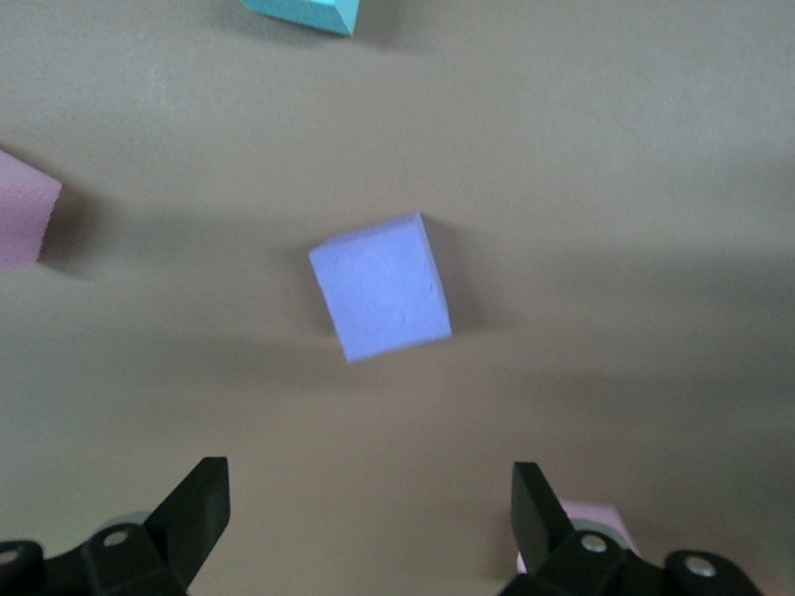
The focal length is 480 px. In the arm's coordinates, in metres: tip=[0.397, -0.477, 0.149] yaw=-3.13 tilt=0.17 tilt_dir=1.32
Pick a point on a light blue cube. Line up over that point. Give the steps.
Light blue cube: pixel (377, 273)
Spot straight below the gripper: (396, 338)
Offset right in the picture ≈ -0.005 m
Offset up in the picture ≈ 0.055 m
Picture right, in the arm's axes = (cos(yaw), sin(yaw)) = (cos(-3.13), sin(-3.13)) = (-1.000, -0.012)
Picture up, in the arm's axes = (-sin(yaw), cos(yaw)) = (0.012, -1.000)
Move = offset right · picture right + offset up · picture up = -0.005 · (-1.000, -0.012) + 0.055 · (0.012, -1.000) = (0.006, -0.055) m
Goal = tip + move = (0.397, -0.477) + (0.006, -0.055) = (0.403, -0.532) m
Length of the move = √(0.006² + (-0.055)²) = 0.055 m
Lined up to begin with (within 0.02 m)? 0.055 ≥ 0.02, so no
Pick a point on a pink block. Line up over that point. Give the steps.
Pink block: pixel (29, 191)
Spot straight below the gripper: (396, 338)
Offset right in the picture ≈ -0.212 m
Offset up in the picture ≈ 0.098 m
Picture right, in the arm's axes = (cos(yaw), sin(yaw)) = (cos(-3.13), sin(-3.13)) = (-1.000, -0.012)
Picture up, in the arm's axes = (-sin(yaw), cos(yaw)) = (0.012, -1.000)
Move = offset right · picture right + offset up · picture up = -0.212 · (-1.000, -0.012) + 0.098 · (0.012, -1.000) = (0.213, -0.095) m
Goal = tip + move = (0.397, -0.477) + (0.213, -0.095) = (0.610, -0.572) m
Length of the move = √(0.213² + (-0.095)²) = 0.233 m
Lined up to begin with (within 0.02 m)? 0.233 ≥ 0.02, so no
